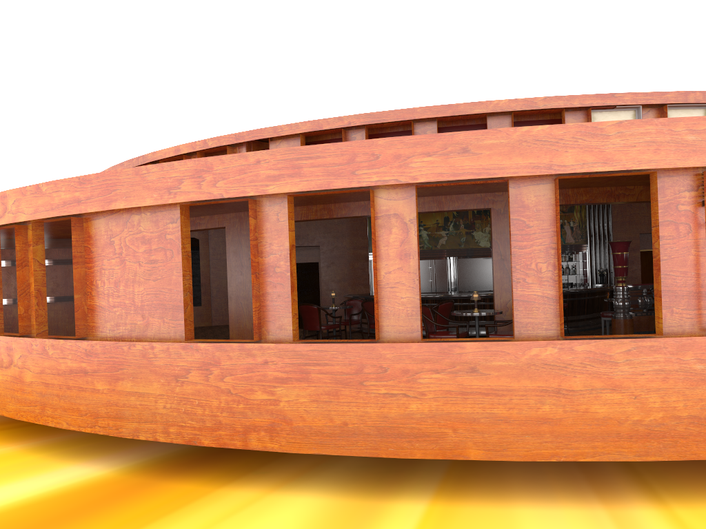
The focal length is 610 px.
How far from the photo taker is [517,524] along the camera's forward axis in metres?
5.14

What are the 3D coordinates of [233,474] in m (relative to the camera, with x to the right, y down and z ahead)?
(-1.31, 2.21, 6.70)

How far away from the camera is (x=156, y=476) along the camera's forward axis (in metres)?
6.73

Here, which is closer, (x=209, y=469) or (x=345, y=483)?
(x=345, y=483)

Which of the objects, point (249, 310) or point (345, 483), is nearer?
point (345, 483)

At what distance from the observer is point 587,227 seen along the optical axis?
17.4 metres

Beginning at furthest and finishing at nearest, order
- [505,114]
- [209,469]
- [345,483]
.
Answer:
[505,114] → [209,469] → [345,483]

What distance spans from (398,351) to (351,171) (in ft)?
5.68

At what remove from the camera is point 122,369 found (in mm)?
6743

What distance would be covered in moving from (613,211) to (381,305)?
531 inches

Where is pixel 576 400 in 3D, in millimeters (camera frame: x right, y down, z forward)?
(1960, 1119, 5356)

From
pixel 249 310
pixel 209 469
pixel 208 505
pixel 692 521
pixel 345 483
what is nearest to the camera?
pixel 692 521

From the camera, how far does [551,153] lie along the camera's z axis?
5369 millimetres

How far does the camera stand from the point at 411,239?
581 centimetres

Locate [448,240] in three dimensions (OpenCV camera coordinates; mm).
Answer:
(2735, -925, 17514)

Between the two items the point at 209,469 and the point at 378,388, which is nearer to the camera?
the point at 378,388

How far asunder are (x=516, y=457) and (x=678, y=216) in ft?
8.50

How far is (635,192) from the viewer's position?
312 inches

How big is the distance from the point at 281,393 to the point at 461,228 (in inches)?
489

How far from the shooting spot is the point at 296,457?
7.24 m

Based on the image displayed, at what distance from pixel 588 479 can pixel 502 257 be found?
9.84ft

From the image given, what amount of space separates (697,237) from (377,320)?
2.97 m

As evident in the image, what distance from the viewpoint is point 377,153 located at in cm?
566
